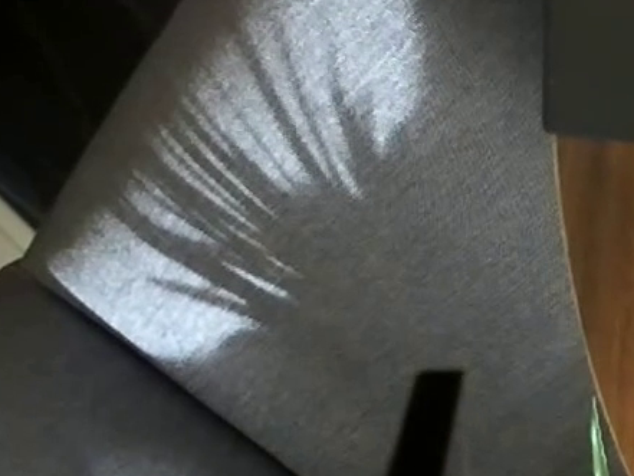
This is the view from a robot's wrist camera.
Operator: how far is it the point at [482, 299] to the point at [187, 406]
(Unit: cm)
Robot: 44.1
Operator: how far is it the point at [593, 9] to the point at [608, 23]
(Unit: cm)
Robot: 0.5
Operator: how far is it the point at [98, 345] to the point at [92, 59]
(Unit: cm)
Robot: 51.6
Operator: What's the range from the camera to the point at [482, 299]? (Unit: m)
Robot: 1.083
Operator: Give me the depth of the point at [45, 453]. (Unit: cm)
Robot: 125.4
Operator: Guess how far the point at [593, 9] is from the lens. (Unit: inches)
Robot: 9.7
